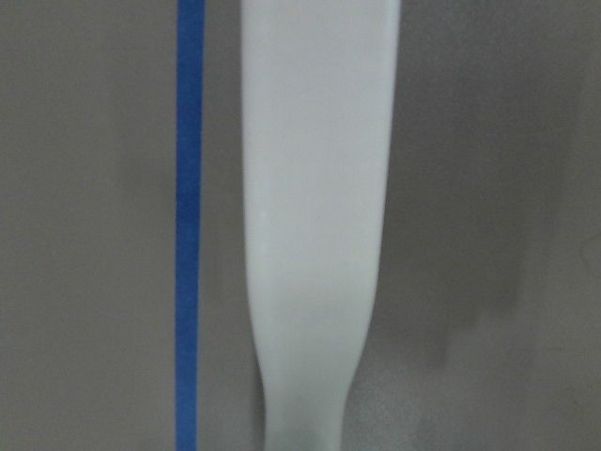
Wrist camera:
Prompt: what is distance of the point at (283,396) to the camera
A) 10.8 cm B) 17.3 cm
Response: B

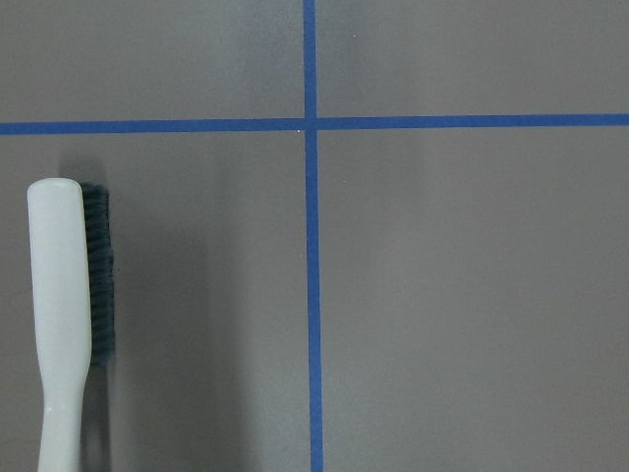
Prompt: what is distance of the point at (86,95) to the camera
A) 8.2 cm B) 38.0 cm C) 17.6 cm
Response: B

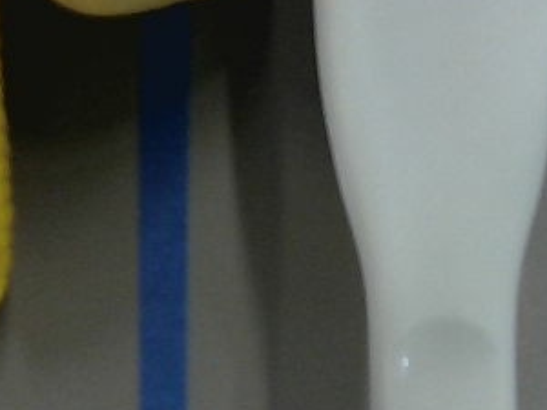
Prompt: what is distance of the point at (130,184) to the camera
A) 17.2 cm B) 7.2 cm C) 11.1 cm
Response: A

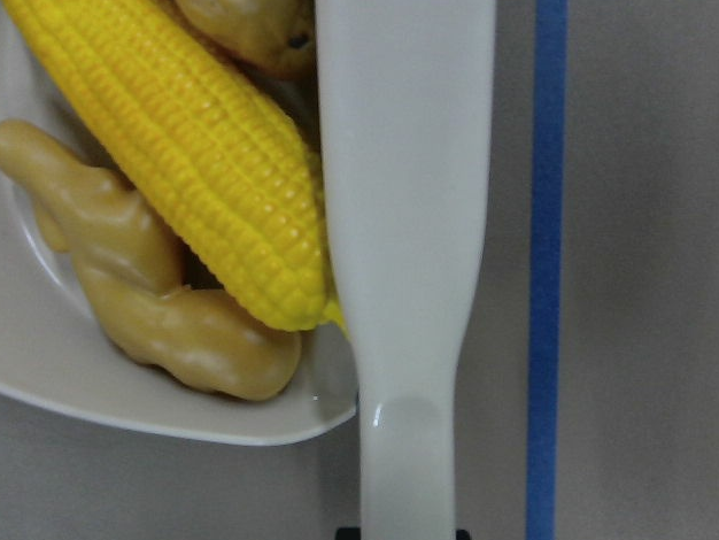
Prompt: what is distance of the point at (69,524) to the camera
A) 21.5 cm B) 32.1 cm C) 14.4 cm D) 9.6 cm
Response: A

